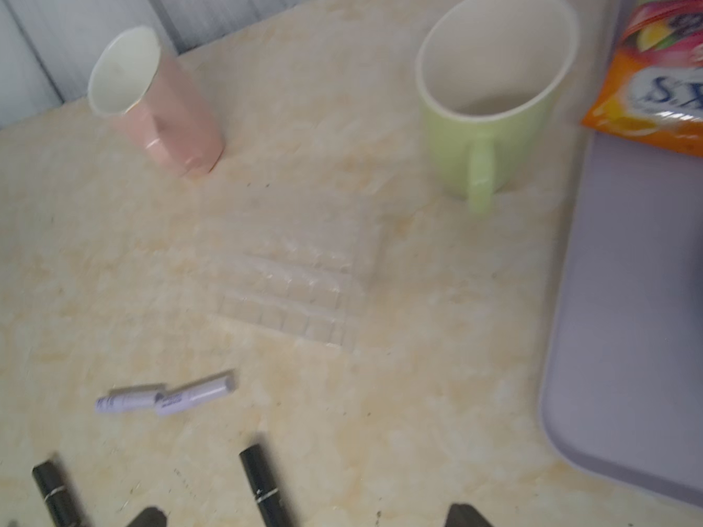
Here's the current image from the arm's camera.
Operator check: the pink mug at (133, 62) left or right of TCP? Easy: left.
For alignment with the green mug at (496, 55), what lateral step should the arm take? Just about 12.5 centimetres right.
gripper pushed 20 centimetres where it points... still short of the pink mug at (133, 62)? Yes
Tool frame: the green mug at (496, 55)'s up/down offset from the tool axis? 12.6 centimetres up in the tool frame.
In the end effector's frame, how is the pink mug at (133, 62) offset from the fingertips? It's 16.3 centimetres left, 13.7 centimetres up and 32.8 centimetres forward in the gripper's frame.
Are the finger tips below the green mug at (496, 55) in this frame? Yes.
